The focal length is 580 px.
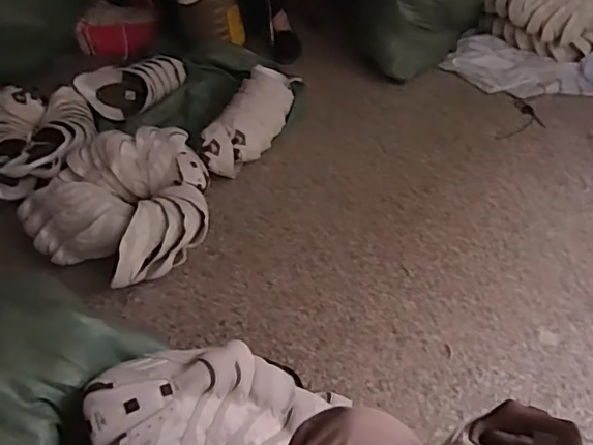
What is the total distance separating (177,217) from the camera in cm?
119.3

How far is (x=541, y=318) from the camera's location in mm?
1065

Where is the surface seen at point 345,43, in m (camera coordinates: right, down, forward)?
(0.174, -0.639, 2.091)

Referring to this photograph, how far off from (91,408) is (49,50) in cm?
145.3

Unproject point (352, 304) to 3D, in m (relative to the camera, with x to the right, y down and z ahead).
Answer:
(0.108, 0.159, 1.131)

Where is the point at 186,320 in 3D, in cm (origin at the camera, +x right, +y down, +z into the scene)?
(-21.2, 18.9, 112.7)

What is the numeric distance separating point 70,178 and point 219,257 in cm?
39.5

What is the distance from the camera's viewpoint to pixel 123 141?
130.4cm

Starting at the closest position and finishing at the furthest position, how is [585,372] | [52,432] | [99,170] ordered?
[52,432] < [585,372] < [99,170]

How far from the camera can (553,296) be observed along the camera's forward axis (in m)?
1.097

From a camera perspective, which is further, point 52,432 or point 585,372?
point 585,372

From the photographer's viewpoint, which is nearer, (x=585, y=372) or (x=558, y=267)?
(x=585, y=372)

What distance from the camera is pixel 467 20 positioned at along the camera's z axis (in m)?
1.727

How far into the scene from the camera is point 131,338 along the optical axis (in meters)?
0.944

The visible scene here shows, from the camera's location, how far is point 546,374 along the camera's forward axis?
0.976m

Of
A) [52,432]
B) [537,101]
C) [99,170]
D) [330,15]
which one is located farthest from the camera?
[330,15]

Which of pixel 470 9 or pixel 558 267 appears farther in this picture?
pixel 470 9

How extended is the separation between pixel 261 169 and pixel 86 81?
0.558 m

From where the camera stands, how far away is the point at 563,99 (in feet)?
5.171

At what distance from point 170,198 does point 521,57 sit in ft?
3.900

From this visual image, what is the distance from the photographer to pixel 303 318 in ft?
3.657

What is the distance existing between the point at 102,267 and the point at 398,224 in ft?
2.112

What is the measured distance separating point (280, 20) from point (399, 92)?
506 millimetres
